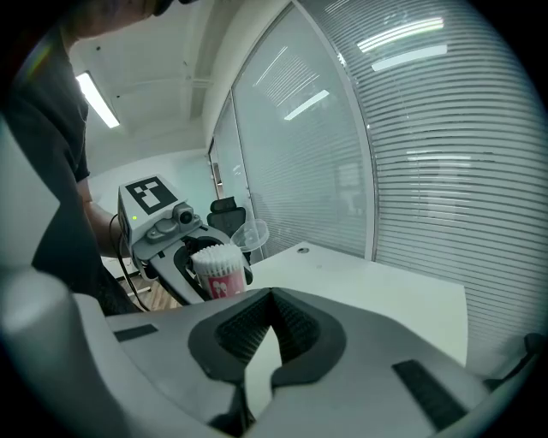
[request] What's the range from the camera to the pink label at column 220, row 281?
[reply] About 11.4 centimetres.
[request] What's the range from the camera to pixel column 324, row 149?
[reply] About 51.4 centimetres.
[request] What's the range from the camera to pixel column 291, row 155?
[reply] About 68.5 centimetres.
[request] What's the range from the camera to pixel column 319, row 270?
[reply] About 48.4 centimetres.
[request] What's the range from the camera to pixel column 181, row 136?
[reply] About 225.6 centimetres.
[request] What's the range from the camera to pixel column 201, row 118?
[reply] About 242.6 centimetres.
